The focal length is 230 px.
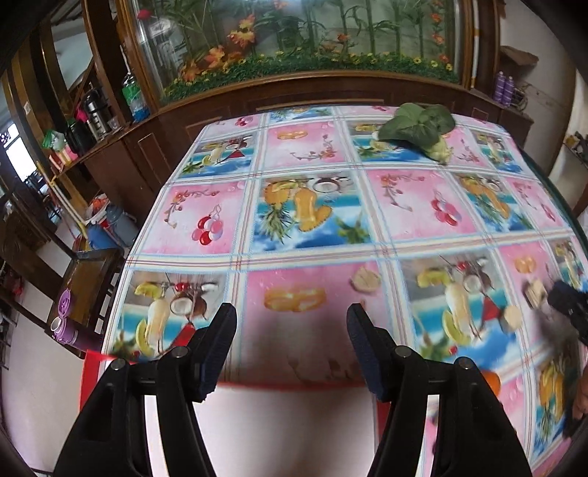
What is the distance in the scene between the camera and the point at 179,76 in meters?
0.841

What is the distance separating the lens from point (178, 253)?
0.237m

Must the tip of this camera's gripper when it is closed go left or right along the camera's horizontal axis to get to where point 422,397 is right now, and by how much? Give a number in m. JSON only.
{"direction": "right", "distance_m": 0.041}

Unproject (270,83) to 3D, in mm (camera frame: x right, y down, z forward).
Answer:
(-102, -792, 875)

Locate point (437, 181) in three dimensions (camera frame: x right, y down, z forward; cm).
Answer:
(20.7, -9.4, 26.3)

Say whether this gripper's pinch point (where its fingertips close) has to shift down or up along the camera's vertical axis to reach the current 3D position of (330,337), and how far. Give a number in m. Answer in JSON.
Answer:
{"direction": "down", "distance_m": 0.036}

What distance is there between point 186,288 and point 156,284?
0.040 m

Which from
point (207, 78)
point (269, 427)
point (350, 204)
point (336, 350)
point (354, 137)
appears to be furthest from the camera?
point (207, 78)

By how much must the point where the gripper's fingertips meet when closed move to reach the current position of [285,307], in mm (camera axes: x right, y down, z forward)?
(-5, 16, 60)

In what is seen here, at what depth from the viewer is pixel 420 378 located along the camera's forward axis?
2.29 inches

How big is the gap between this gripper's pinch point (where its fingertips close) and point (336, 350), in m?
0.066

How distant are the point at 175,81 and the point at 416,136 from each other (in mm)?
1252

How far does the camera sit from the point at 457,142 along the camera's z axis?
0.321 metres

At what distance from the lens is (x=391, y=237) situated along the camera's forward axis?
21.8 cm

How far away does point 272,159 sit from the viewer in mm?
331

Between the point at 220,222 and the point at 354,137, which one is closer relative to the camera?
the point at 220,222

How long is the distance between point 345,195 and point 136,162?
50.89 inches

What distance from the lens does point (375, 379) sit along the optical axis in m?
0.069

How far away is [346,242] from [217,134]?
1.202ft

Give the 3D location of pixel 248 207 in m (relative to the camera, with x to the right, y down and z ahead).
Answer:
(-0.053, -0.050, 0.272)

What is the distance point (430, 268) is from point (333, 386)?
141 mm

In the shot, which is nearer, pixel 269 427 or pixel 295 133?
pixel 269 427

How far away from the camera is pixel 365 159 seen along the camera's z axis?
1.003 ft

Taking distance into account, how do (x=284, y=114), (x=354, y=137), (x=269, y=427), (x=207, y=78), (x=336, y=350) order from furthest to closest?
1. (x=207, y=78)
2. (x=284, y=114)
3. (x=354, y=137)
4. (x=336, y=350)
5. (x=269, y=427)

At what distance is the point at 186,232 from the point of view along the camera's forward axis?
0.838 ft

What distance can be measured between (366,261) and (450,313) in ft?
0.317

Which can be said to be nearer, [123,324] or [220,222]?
[123,324]
